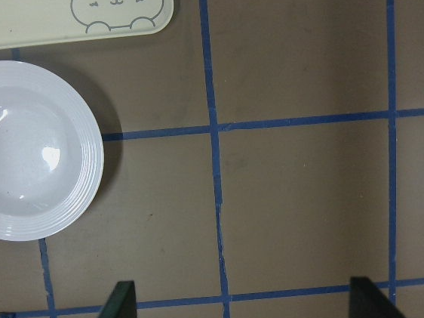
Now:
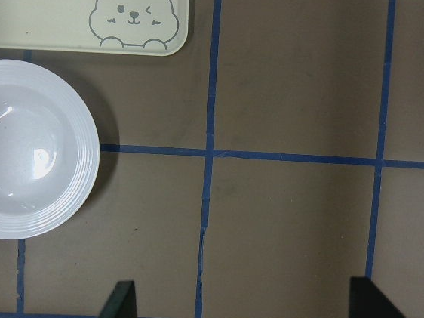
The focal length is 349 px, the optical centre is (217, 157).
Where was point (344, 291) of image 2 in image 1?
[369, 250]
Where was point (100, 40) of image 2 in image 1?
[86, 27]
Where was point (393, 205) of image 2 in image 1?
[412, 157]
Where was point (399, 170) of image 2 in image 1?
[414, 119]
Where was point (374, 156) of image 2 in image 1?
[386, 108]
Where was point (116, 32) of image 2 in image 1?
[100, 15]
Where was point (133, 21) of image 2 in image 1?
[116, 1]
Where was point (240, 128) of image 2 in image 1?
[242, 98]
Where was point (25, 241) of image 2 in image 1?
[45, 240]
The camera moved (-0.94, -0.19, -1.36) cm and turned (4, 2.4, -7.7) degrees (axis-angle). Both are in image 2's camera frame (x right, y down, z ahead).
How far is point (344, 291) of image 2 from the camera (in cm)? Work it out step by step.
Match in image 1: (369, 250)
Lens distortion: small
Corrected for the turn = (369, 250) rotated by (-4, -2.4, 7.7) degrees = (340, 294)
Shift in x = 340 - 344 = -4 px, too small to triangulate
Depth ≈ 49.8 cm
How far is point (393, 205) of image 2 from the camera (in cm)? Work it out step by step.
Match in image 1: (412, 157)
Lens distortion: small
Corrected for the turn = (412, 157) rotated by (-4, -2.4, 7.7) degrees = (391, 206)
Shift in x = 391 - 393 = -2 px, too small to triangulate
Depth ≈ 49.3 cm
